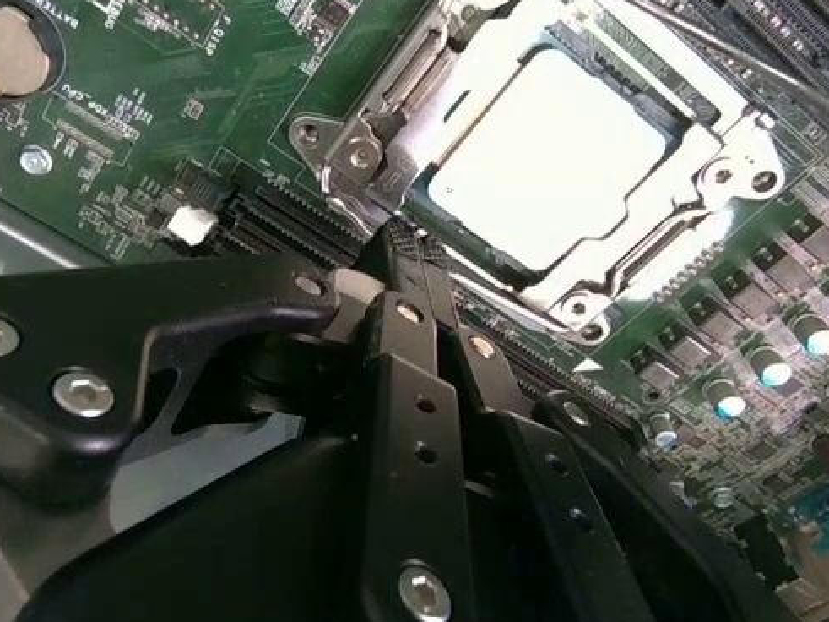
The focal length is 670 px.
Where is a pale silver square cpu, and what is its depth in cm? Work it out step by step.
Location: (549, 158)
Endpoints: (489, 243), (614, 91)
Size in pixels = √((614 − 489)² + (243 − 91)²) = 197 px
Physical size ≈ 4.3 cm
Depth = focal length × physical size / size in pixels = 670 × 4.3 / 197 = 14.6 cm
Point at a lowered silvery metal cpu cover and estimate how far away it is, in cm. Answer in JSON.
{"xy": [672, 61], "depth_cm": 14.4}
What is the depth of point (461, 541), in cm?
7.1
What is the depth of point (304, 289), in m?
0.11
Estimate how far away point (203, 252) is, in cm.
16.8
